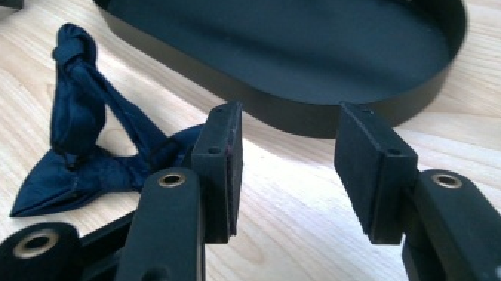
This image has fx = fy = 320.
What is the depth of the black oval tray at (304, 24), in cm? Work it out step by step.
True size ~ 23.1 cm
Edge pixels: (122, 38), (463, 38)
Size in the image = 463 - 122 = 341 px
Distance = focal length * true size / size in the image = 320 * 23.1 / 341 = 21.7 cm
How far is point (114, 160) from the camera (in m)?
0.173
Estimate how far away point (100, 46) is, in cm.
25.6
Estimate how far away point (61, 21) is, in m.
0.288
